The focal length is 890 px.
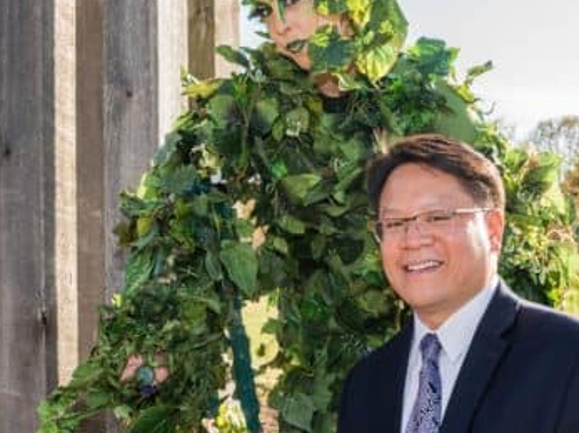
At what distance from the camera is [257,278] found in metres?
1.69

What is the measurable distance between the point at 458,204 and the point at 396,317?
1.70 ft

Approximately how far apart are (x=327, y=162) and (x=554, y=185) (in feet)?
1.43

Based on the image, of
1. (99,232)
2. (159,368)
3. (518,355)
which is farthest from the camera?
(99,232)

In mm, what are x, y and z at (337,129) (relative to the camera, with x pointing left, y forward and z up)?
(-92, 1699, 167)

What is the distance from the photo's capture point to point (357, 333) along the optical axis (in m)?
1.72

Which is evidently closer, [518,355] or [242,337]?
[518,355]

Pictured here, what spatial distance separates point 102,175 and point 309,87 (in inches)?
19.5

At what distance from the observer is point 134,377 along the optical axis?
5.08 ft

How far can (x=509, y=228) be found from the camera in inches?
63.9

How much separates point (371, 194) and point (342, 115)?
39 centimetres

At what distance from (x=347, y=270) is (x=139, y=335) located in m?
0.41

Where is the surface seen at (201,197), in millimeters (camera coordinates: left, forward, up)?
(162, 1626, 35)

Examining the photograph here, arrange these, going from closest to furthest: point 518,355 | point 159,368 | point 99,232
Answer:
point 518,355 → point 159,368 → point 99,232

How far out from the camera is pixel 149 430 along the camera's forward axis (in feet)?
5.08

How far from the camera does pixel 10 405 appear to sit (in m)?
1.72

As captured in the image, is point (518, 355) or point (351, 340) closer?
point (518, 355)

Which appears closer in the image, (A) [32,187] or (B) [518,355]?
(B) [518,355]

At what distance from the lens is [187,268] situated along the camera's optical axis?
1.62 meters

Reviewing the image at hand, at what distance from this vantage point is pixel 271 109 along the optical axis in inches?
66.4

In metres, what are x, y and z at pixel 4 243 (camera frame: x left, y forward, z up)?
(0.56, 1.74, -0.05)

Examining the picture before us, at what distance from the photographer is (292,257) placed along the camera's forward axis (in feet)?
5.72

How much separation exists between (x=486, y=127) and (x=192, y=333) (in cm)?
67
